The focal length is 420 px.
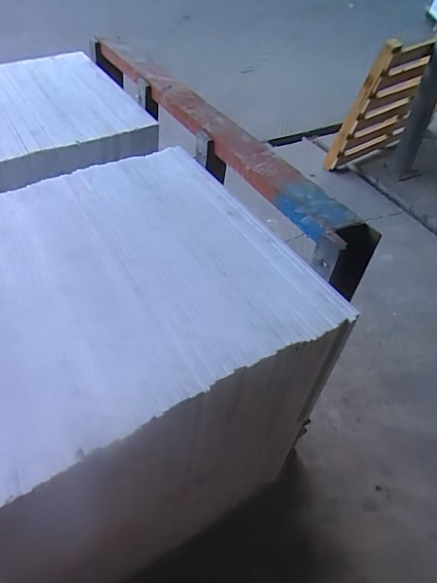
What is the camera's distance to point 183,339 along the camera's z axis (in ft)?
1.964

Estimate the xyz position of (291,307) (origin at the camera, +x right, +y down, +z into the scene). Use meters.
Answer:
(0.114, 0.024, 0.648)

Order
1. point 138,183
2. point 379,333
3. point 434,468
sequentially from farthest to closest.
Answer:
point 379,333 → point 434,468 → point 138,183

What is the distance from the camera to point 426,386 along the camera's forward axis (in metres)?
1.493

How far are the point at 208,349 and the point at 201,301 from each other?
96 millimetres

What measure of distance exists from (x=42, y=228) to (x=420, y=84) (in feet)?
7.743

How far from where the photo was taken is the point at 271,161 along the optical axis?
820 mm

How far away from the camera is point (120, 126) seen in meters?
1.068

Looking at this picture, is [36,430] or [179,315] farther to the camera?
[179,315]

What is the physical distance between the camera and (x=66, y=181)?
0.908 metres

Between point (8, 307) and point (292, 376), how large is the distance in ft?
1.510

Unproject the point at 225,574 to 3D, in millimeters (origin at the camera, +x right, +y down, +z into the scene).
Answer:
(19, 758, 1114)

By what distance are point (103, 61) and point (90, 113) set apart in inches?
17.33

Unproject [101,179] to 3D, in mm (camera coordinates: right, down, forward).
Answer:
(-257, -248, 917)

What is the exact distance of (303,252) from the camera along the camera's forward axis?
70.8 centimetres

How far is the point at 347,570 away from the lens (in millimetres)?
1092

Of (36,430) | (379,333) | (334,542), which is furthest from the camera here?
(379,333)

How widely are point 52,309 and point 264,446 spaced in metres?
0.477

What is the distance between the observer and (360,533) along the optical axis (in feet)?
3.736

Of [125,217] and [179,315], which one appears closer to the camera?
[179,315]

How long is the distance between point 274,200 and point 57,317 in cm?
42.7

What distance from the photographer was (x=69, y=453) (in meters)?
0.480

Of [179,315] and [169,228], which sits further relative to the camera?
[169,228]
